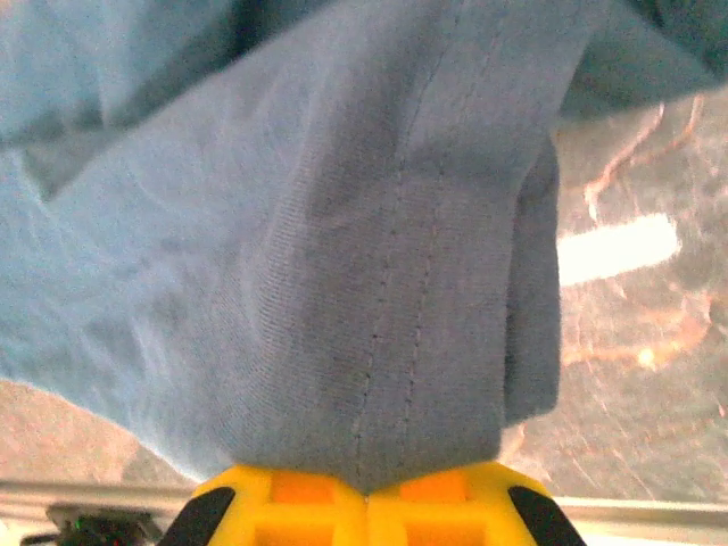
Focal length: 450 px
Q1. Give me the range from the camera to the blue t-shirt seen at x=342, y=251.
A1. Roughly 7.6 cm.

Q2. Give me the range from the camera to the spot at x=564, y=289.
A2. Roughly 15.7 cm.

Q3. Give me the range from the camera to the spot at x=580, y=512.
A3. Roughly 20.3 cm.

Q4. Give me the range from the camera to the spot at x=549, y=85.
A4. Roughly 8.4 cm.

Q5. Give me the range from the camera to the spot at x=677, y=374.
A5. Roughly 15.6 cm.

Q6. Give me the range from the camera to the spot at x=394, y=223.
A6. Roughly 7.7 cm.

